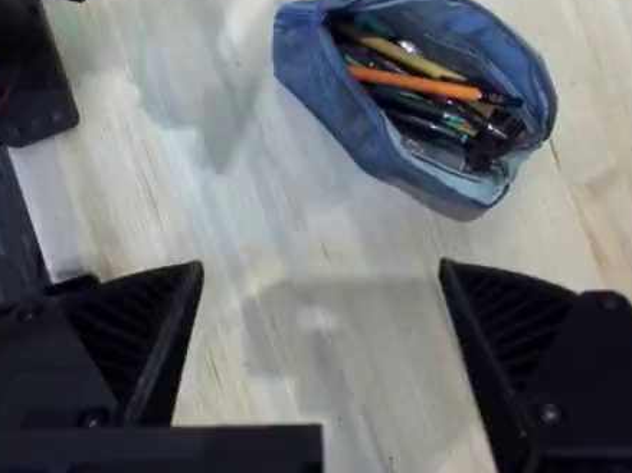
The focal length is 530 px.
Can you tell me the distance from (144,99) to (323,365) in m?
0.281

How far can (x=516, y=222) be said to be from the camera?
0.446m

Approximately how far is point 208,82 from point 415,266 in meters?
0.242

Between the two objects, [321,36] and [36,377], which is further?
[321,36]

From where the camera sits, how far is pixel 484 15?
353 mm

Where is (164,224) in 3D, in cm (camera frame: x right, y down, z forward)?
(-13.3, -1.0, 46.2)

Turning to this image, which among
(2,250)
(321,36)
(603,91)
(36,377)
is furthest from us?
(2,250)

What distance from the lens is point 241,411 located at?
18.02 inches

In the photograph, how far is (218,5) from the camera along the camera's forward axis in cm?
46.0

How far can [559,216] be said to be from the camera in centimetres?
44.4

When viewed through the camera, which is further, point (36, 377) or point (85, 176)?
point (85, 176)

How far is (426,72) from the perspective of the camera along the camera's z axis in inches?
16.12

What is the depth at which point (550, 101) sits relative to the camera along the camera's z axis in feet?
1.225

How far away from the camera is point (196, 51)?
0.461 metres

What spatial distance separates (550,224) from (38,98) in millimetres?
454

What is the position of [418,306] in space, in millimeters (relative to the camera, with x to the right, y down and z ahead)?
(87, 60, 450)

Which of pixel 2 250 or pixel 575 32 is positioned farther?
pixel 2 250

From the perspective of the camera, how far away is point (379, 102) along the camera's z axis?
16.51 inches

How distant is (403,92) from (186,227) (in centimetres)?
21.6

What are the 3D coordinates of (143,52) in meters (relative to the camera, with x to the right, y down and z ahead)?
(-0.153, -0.163, 0.464)

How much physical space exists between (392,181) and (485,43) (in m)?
0.130

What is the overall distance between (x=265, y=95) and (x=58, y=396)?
378mm

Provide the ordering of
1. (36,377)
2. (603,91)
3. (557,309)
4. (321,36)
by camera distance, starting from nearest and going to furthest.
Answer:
1. (36,377)
2. (557,309)
3. (321,36)
4. (603,91)
